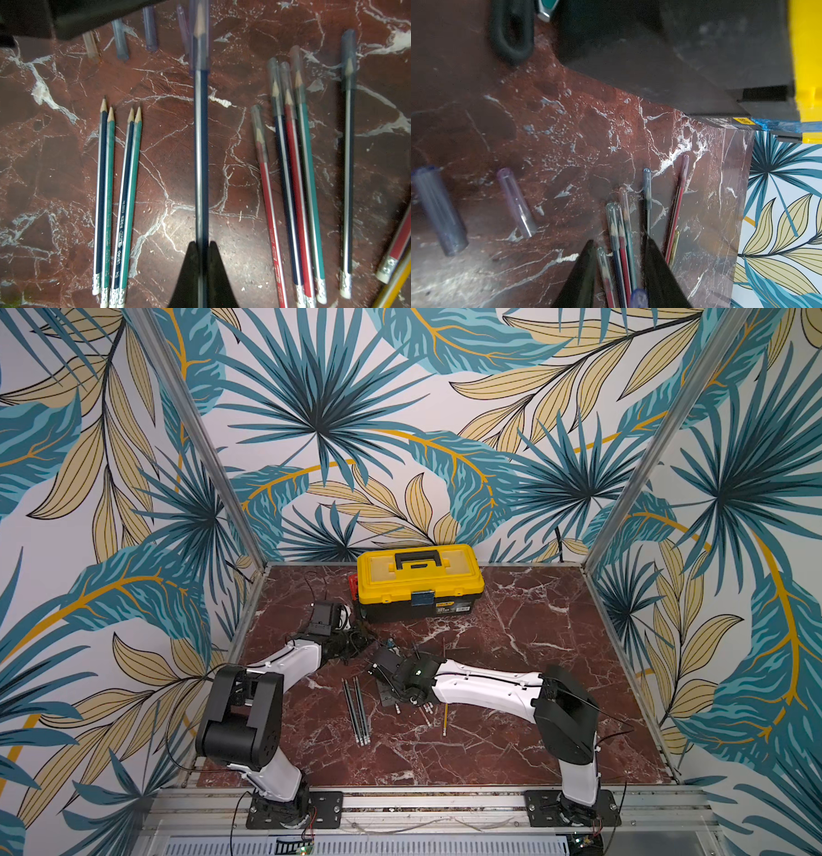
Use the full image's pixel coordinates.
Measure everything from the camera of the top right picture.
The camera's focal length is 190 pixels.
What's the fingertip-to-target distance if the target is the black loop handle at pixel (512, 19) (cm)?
The distance separating the black loop handle at pixel (512, 19) from the fingertips is 13.4cm.
